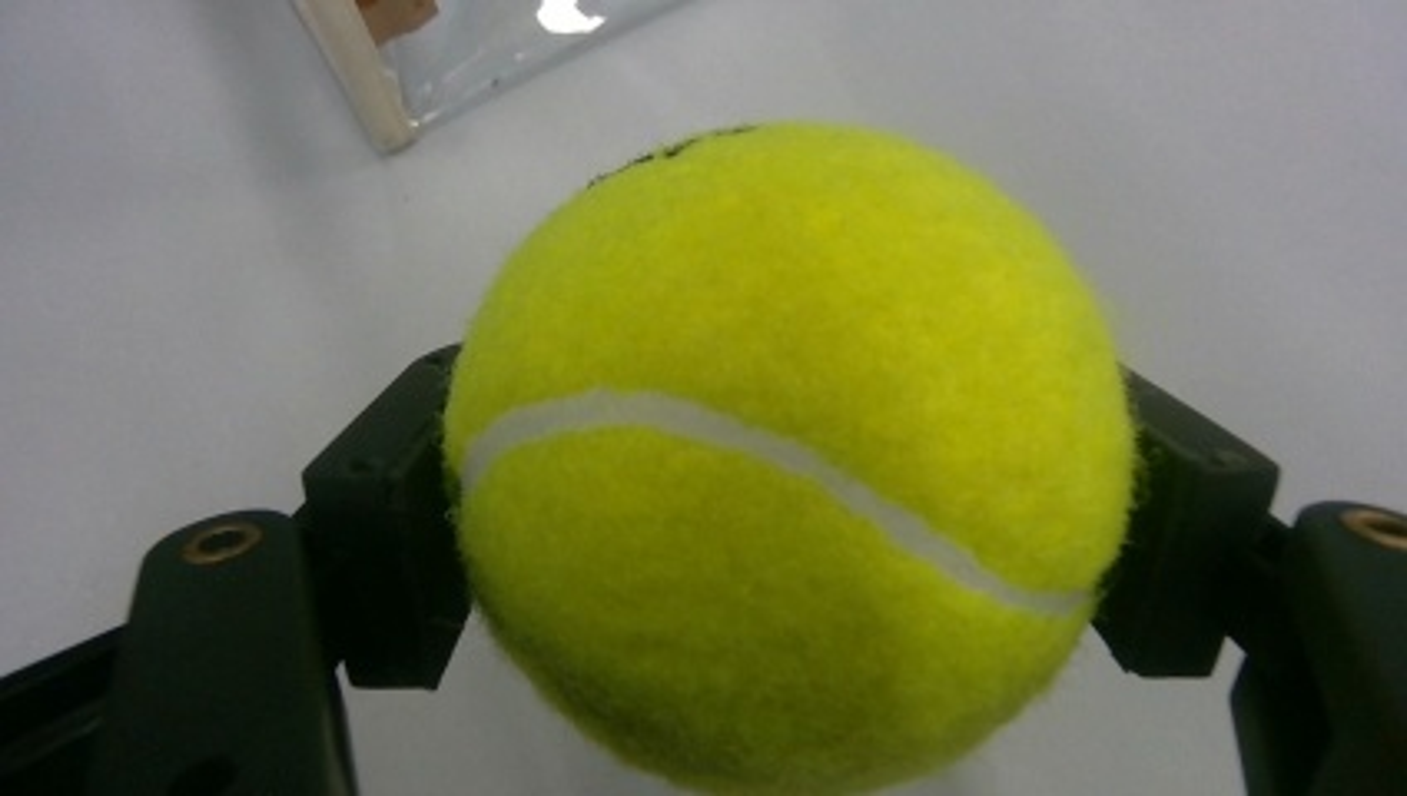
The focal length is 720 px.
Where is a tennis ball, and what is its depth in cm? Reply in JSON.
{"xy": [788, 429], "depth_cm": 5.5}
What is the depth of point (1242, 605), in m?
0.075
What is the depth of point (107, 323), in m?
0.179
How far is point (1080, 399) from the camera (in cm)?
6.1
